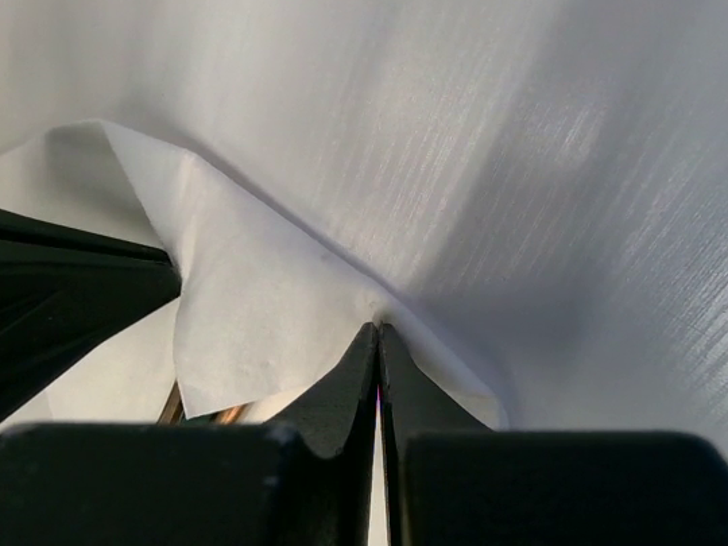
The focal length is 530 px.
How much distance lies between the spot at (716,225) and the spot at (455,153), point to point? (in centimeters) I'd say 5.9 cm.
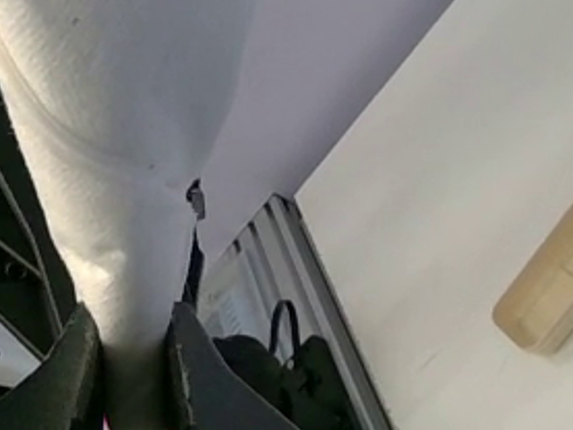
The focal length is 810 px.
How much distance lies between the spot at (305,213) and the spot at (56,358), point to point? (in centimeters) I'd say 75.2 cm.
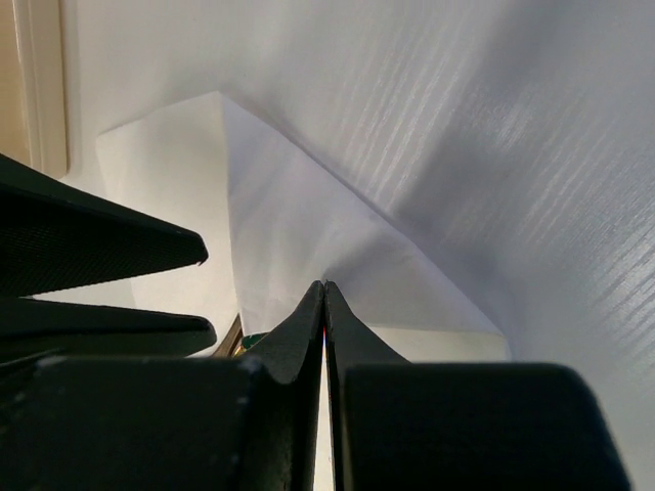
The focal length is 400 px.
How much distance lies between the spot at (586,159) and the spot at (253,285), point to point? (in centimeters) I'd say 13.2 cm.
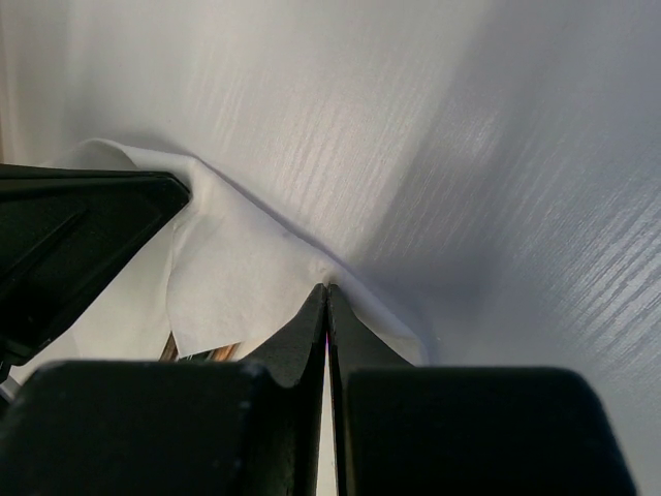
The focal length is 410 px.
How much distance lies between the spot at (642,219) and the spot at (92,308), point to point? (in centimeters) I'd say 24.5 cm.
